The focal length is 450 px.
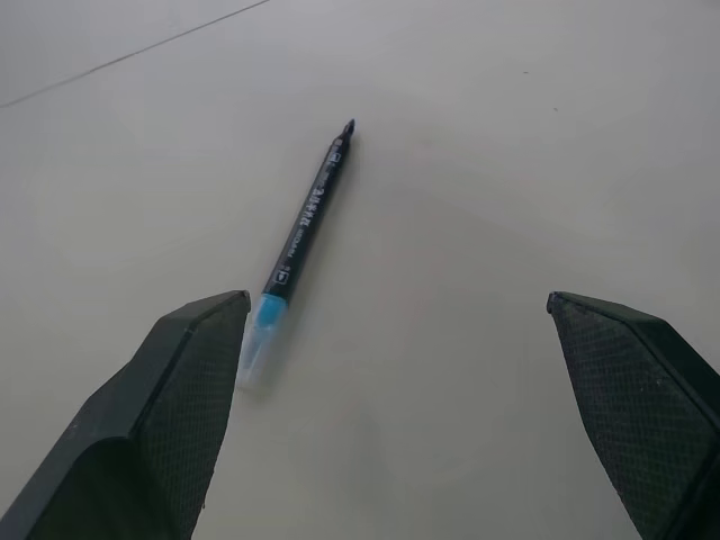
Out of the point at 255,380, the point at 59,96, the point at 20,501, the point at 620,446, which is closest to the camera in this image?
the point at 20,501

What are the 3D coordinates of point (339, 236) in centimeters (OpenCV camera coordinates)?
(-0.8, -1.5, 18.7)

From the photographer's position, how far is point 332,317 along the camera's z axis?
0.168m

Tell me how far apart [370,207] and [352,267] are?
3.2 cm

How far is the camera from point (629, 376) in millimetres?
72

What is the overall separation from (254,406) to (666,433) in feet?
0.378

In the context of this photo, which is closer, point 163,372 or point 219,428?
point 163,372

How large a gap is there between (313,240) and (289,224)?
0.014 m

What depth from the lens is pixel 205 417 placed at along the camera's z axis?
0.244 feet

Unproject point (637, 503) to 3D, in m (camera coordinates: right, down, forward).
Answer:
(0.044, 0.037, 0.070)

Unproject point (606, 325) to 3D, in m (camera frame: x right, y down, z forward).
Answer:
(0.044, 0.009, 0.078)

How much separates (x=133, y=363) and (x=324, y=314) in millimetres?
107

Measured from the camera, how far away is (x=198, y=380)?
0.233 ft

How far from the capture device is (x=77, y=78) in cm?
22.6

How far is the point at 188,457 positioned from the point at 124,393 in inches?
0.61

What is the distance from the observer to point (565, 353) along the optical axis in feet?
0.313

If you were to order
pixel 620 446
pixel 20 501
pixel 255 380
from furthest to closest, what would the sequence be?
pixel 255 380 > pixel 620 446 > pixel 20 501

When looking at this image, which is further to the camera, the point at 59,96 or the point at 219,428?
the point at 59,96

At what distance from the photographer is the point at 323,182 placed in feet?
0.631

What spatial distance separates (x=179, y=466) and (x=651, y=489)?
0.233 feet

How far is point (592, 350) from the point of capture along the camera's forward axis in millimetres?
84

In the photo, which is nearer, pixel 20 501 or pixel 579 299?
pixel 20 501

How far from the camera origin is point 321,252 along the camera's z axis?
0.183 metres
